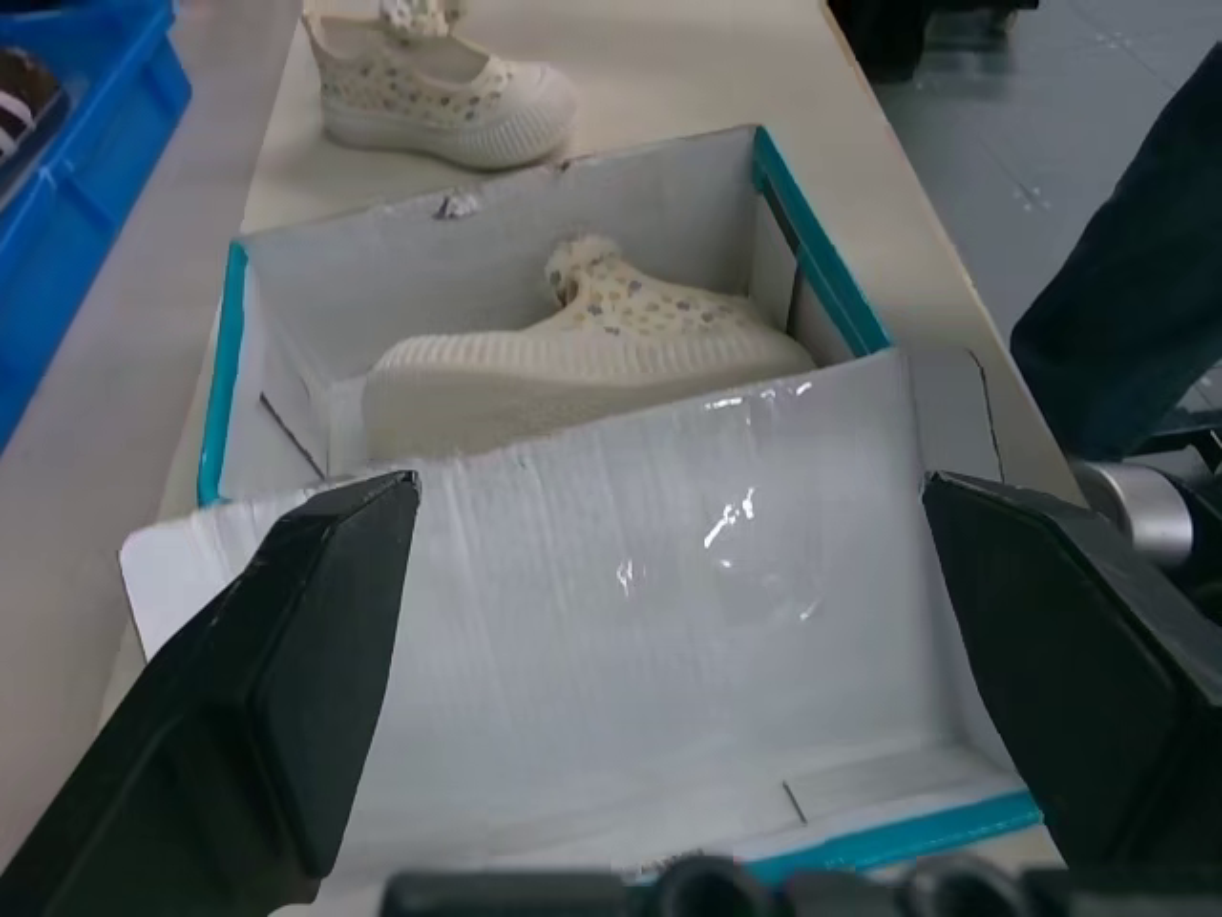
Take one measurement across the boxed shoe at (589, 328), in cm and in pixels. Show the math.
Actual size ≈ 14.2 cm
Endpoints: (366, 384), (728, 294)
Size in pixels = √((728 − 366)² + (384 − 294)²) = 373 px
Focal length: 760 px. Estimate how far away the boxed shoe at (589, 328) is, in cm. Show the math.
Distance = focal length × actual size / size in pixels = 760 × 14.2 / 373 = 28.9 cm
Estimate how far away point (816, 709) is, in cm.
23.0
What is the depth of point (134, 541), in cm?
19.9
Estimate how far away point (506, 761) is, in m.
0.22
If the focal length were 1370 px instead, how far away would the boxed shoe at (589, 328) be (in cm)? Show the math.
Distance = focal length × actual size / size in pixels = 1370 × 14.2 / 373 = 52.2 cm
